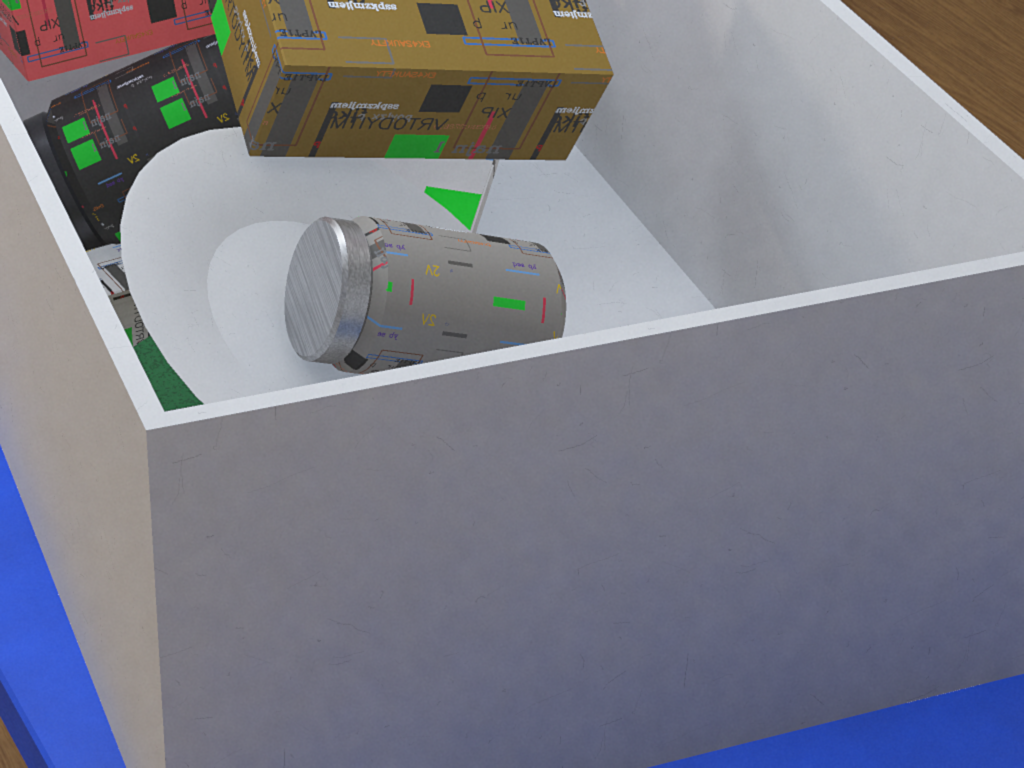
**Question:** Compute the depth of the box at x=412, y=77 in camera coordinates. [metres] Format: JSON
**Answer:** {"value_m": 1.175}

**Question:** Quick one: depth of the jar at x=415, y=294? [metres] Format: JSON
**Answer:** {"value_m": 1.104}

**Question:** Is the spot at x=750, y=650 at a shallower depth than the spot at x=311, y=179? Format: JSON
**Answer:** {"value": true}

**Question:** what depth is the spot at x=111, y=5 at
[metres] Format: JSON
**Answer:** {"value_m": 1.270}

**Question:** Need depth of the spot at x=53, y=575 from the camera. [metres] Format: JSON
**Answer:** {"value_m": 1.152}

